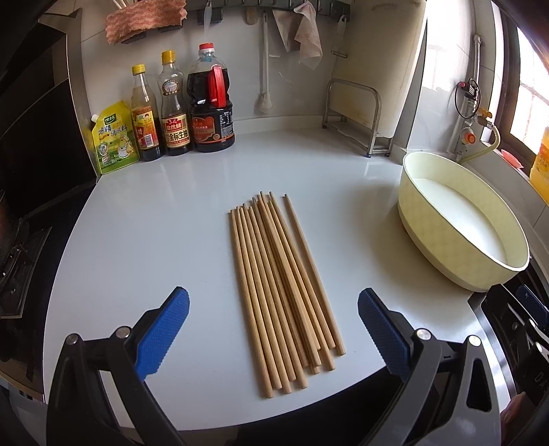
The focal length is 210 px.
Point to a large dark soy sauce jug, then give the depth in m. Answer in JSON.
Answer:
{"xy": [211, 102], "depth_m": 0.376}

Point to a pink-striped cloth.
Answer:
(144, 19)

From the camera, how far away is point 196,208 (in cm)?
30.3

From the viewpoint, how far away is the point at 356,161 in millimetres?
427

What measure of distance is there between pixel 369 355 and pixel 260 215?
21.7cm

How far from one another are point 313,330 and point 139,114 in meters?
0.512

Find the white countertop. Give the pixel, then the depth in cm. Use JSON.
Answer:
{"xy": [154, 223], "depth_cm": 28.0}

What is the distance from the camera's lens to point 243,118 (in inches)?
20.24

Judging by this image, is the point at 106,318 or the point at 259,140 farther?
the point at 259,140

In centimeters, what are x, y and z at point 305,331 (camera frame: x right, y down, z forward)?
(2.9, 9.2, 17.1)

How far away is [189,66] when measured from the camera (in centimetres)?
34.9

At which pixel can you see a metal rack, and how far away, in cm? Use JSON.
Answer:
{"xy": [377, 114], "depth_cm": 36.9}

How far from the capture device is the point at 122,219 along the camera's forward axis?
0.287 metres

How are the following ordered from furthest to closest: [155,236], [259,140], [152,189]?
[259,140]
[152,189]
[155,236]

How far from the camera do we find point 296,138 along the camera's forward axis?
1.668ft

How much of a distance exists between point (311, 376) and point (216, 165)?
0.391 metres

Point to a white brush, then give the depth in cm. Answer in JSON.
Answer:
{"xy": [265, 75], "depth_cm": 44.2}

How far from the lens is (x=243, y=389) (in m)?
0.140

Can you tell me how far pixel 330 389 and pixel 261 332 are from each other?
0.084 metres

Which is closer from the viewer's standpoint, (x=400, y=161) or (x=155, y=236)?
(x=155, y=236)

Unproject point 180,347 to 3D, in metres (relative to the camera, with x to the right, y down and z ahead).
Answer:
(-0.088, 0.111, 0.163)

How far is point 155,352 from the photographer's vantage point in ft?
0.219

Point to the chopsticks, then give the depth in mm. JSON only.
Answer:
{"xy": [281, 292], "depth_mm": 205}
